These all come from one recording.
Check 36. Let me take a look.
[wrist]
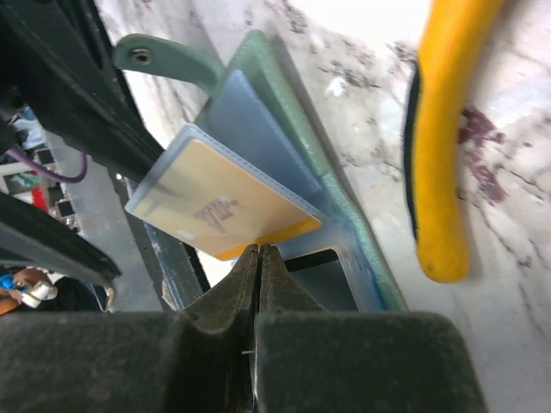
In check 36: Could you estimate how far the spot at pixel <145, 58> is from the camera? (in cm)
That's 14.1cm.

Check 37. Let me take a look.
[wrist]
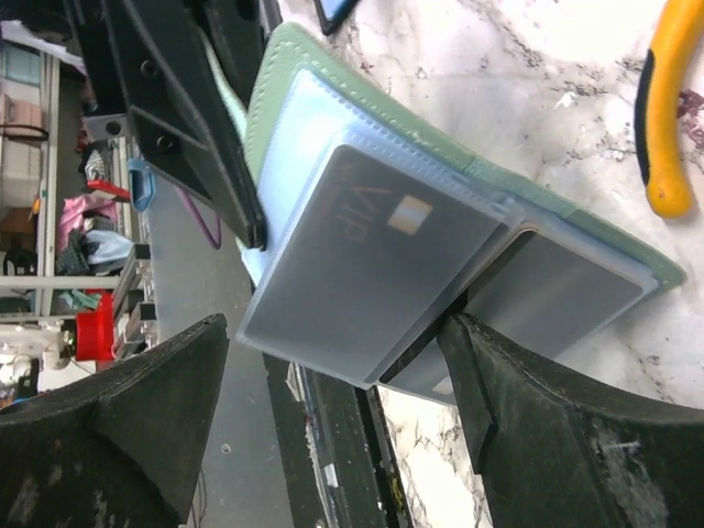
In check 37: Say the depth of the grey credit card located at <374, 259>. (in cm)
I'd estimate 12.3cm.

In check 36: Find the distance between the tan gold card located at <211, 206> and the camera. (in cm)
The tan gold card located at <211, 206> sits about 13.4cm away.

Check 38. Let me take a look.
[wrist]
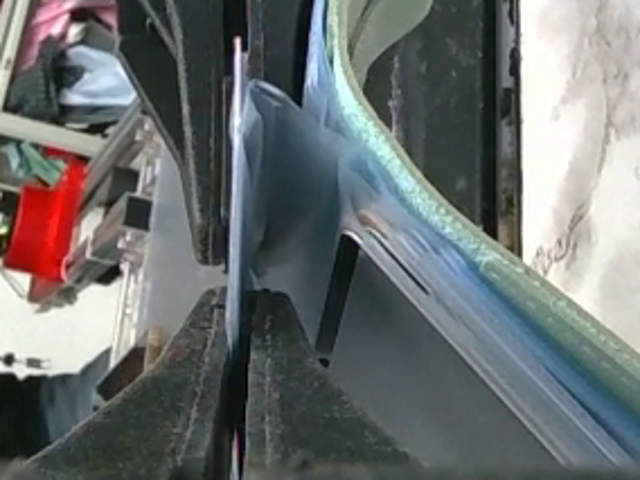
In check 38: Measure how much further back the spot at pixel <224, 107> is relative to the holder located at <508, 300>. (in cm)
Looks like 3.6cm.

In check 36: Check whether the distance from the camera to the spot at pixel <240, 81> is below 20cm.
yes

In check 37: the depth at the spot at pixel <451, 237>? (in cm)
Close to 11.6cm.

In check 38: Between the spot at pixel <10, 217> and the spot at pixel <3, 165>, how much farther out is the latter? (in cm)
by 120.3cm

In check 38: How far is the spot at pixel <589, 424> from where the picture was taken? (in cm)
Estimated at 12.3cm.

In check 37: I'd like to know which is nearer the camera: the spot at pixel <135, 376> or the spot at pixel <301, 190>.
The spot at pixel <135, 376> is the nearer one.

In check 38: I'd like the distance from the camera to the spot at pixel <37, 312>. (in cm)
Around 123.2cm.

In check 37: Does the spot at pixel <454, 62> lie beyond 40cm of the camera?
no

